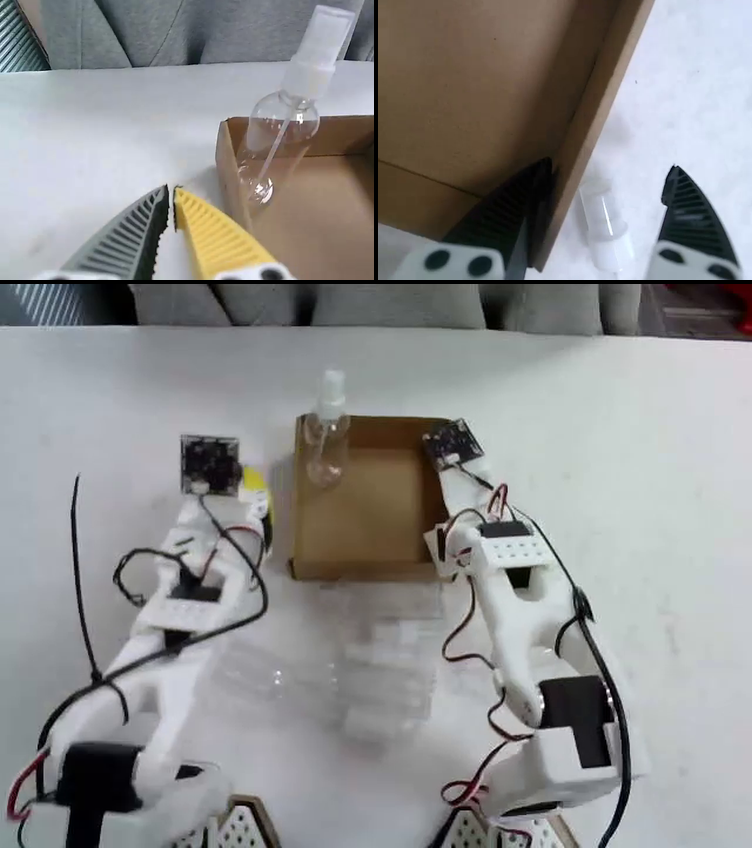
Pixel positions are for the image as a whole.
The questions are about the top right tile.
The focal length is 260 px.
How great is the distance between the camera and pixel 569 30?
0.473ft

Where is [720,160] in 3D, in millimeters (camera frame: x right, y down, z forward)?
(92, 13, 163)

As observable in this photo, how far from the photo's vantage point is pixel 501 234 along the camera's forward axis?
0.09m

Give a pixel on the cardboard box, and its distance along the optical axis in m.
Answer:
(591, 123), 0.096 m

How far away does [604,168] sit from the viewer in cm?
15.1

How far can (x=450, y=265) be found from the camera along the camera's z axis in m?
0.07

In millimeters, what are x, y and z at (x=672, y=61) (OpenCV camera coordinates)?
(61, -47, 158)

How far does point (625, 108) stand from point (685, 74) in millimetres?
43

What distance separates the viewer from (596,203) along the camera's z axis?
142 mm

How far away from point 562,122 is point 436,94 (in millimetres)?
67

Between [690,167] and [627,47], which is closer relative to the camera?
[627,47]

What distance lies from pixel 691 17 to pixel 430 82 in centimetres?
15.3

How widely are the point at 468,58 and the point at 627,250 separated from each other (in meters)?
0.13

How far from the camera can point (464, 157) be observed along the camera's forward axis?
14.0 cm

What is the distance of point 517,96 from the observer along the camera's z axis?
0.468 ft

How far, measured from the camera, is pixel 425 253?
0.241 feet

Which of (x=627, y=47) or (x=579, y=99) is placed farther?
(x=579, y=99)
